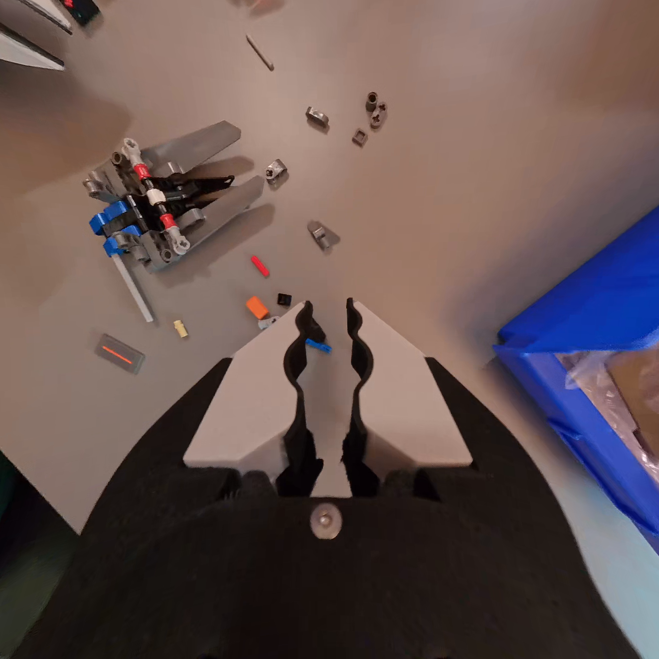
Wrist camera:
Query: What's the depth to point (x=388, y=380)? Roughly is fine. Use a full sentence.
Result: Seen from the camera, point (x=388, y=380) lies at a depth of 9 cm.
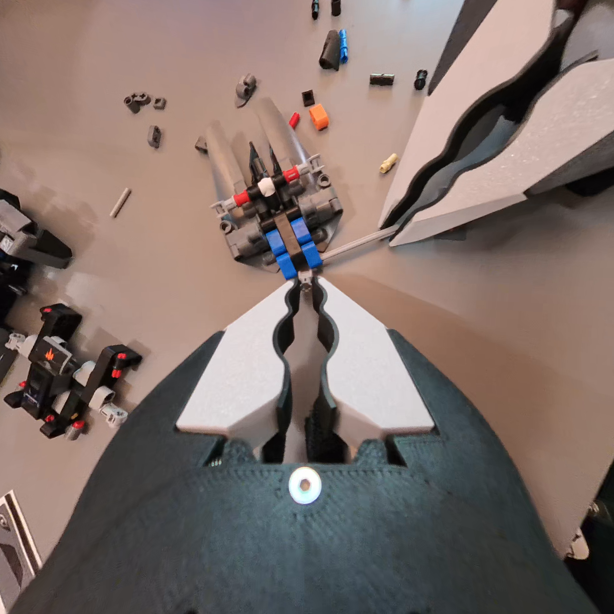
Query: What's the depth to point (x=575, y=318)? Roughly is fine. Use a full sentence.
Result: Seen from the camera, point (x=575, y=318) lies at a depth of 14 cm.
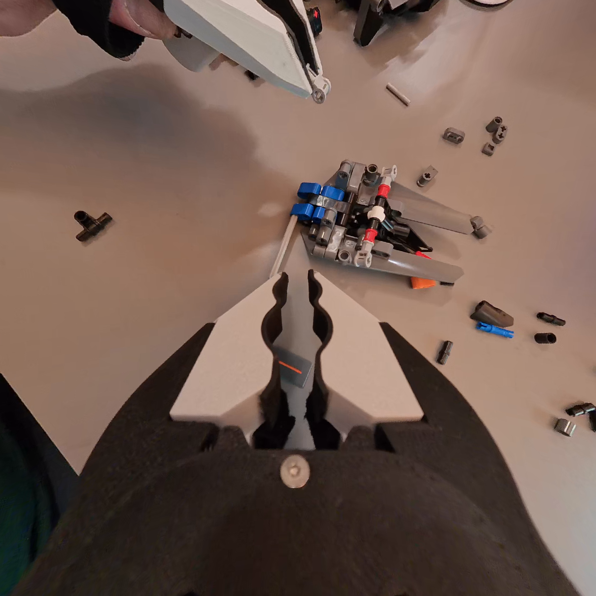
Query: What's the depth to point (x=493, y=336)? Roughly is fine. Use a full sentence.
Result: Seen from the camera, point (x=493, y=336) lies at a depth of 17 cm.
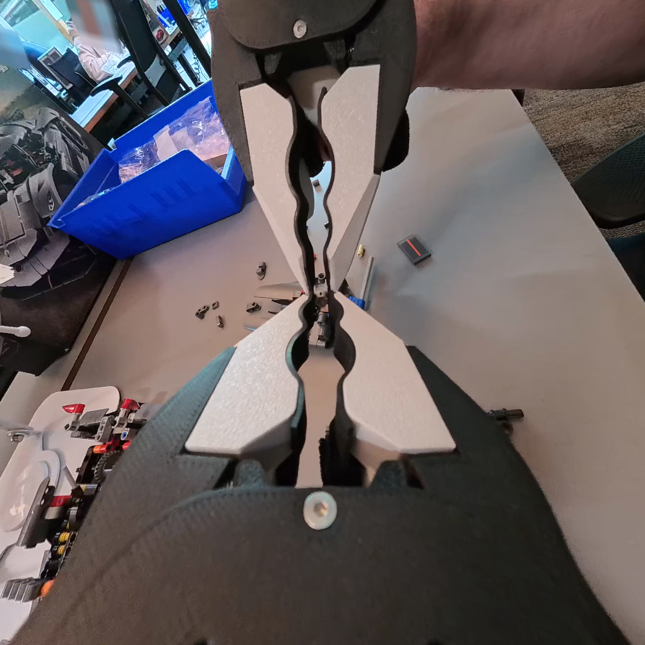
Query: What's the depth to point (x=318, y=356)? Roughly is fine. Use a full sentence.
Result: Seen from the camera, point (x=318, y=356) lies at a depth of 24 cm.
